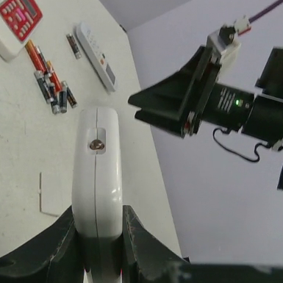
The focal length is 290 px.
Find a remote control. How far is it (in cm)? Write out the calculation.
Location: (97, 165)
Edges: (72, 211), (122, 211)
Span in pixels = 122 - 72 = 50 px
Physical span ≈ 1.7 cm
Distance = focal length · physical span / span in pixels = 290 · 1.7 / 50 = 9.9 cm
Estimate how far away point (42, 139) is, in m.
0.359
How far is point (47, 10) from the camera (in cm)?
45.6
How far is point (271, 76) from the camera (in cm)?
35.3
